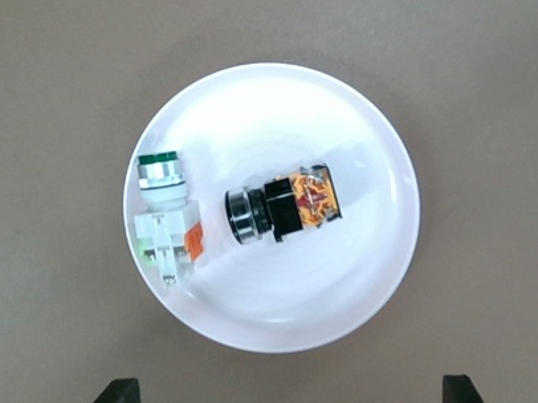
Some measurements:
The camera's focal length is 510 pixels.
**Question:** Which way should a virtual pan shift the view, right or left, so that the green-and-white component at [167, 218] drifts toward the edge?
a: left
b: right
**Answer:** b

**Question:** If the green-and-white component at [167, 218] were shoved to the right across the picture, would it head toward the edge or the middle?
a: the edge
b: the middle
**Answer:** b

